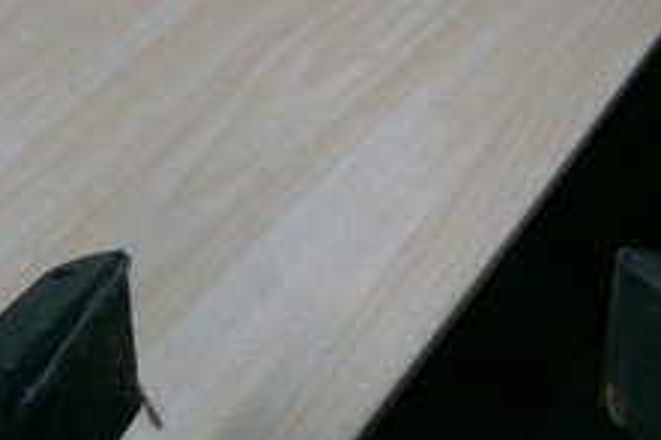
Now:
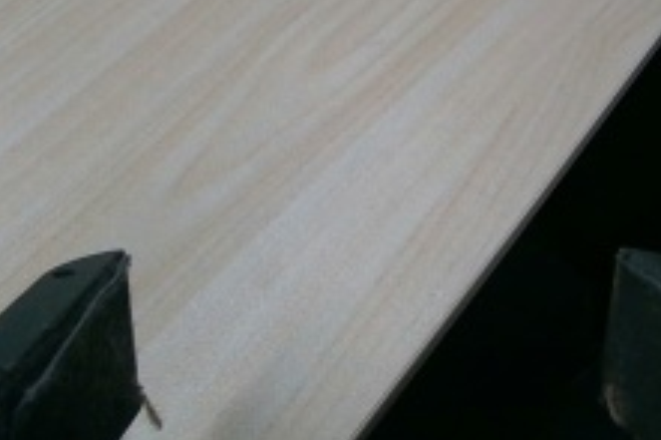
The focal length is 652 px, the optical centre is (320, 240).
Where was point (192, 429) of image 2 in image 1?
[190, 437]
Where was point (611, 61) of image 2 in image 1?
[602, 73]
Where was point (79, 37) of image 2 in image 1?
[78, 49]
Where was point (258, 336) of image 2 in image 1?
[255, 345]
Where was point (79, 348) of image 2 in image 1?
on the gripper
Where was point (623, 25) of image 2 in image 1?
[613, 37]
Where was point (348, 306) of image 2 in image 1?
[344, 315]
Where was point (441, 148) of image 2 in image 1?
[435, 158]
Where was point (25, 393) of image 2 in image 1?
on the gripper
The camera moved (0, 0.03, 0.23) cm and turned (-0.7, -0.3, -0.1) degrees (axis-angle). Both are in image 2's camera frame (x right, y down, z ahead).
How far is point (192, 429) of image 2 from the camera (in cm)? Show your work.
In image 1: (190, 437)
Lens distortion: small
Without the rotation = (190, 437) rotated by (0.7, 0.3, 0.1) degrees = (194, 428)
Parallax in x = 194 − 192 = 2 px, too small to triangulate
Depth by eye ≈ 12.7 cm
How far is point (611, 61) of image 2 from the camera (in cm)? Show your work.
In image 1: (602, 73)
Lens distortion: small
Without the rotation = (602, 73) rotated by (0.7, 0.3, 0.1) degrees = (607, 65)
Parallax in x = 607 − 611 = -4 px, too small to triangulate
Depth by eye ≈ 17.0 cm
